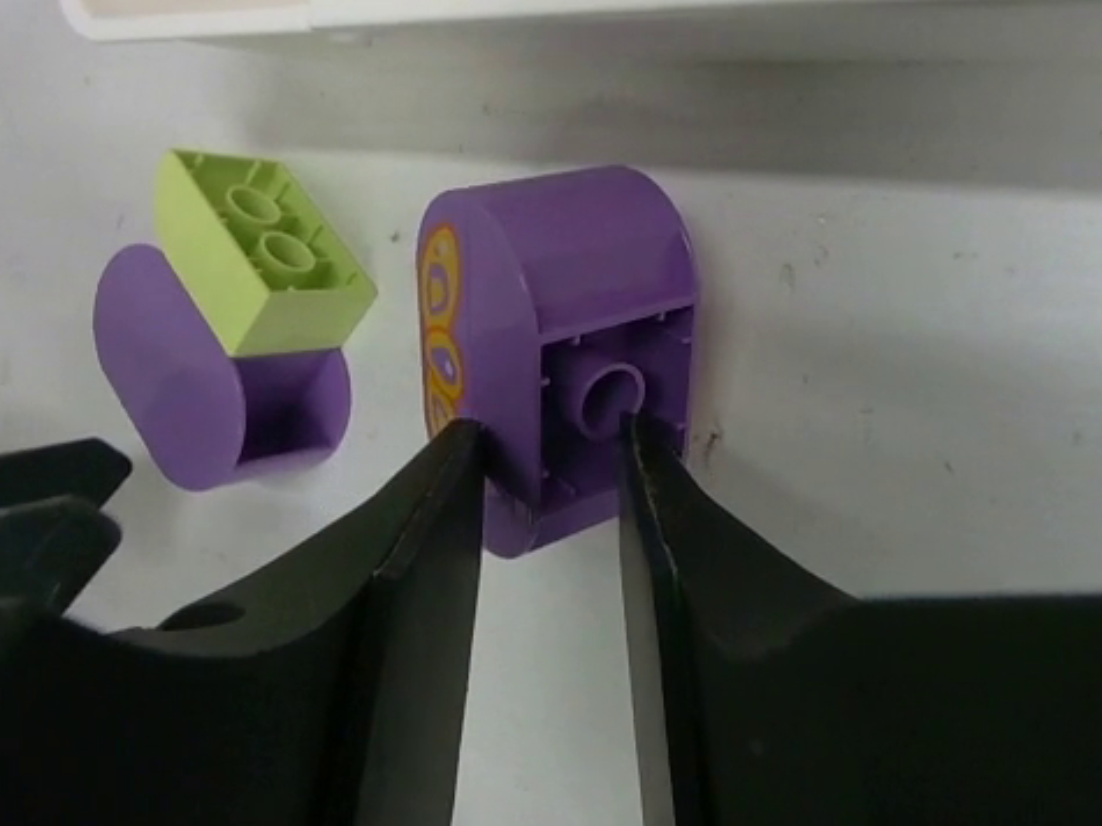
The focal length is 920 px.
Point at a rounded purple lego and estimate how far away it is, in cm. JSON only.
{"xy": [216, 416], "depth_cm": 19.7}
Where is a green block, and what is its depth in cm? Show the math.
Location: (263, 265)
Endpoints: (181, 152), (321, 349)
Size in the image = √((321 − 181)² + (349 − 152)²) = 242 px
Actual size ≈ 5.5 cm
Distance = focal length × actual size ÷ size in the image = 920 × 5.5 ÷ 242 = 20.9 cm
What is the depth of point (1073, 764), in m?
0.030
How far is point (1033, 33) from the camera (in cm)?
11.5
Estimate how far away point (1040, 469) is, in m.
0.141
